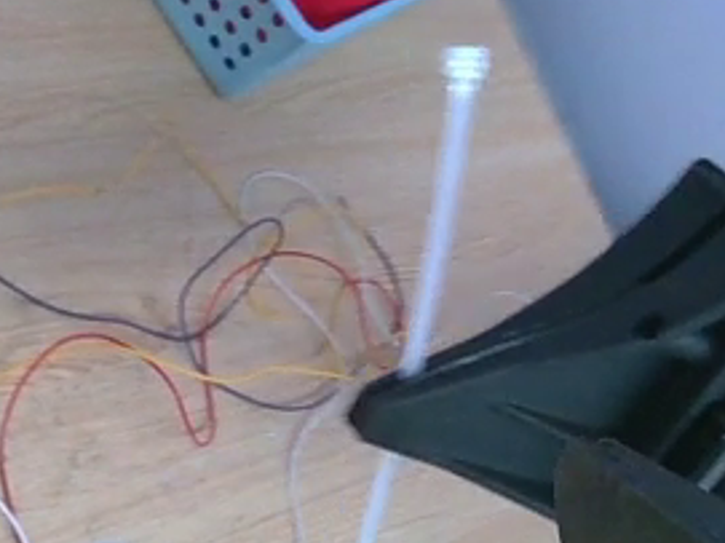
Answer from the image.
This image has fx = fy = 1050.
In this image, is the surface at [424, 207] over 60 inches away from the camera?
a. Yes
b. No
b. No

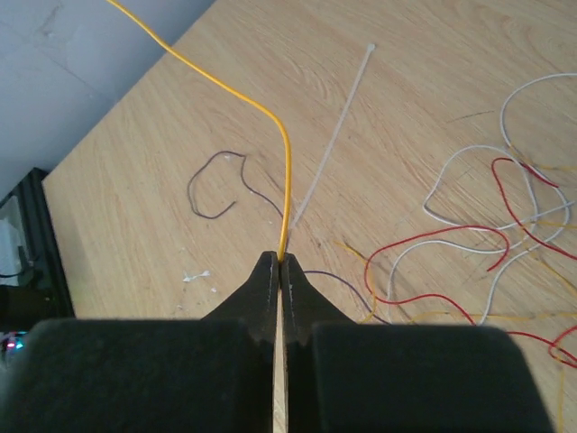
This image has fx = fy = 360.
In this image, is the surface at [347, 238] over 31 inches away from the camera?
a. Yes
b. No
b. No

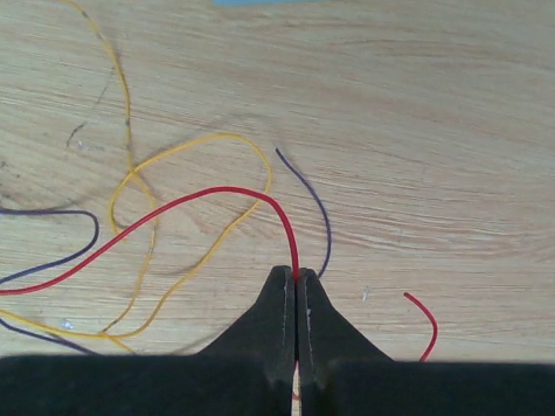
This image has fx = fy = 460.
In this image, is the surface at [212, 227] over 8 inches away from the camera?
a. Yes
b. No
a. Yes

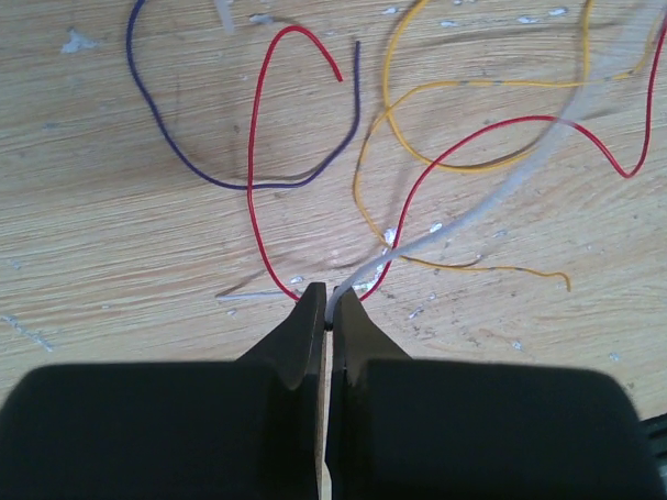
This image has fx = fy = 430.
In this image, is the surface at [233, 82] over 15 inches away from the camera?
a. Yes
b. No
b. No

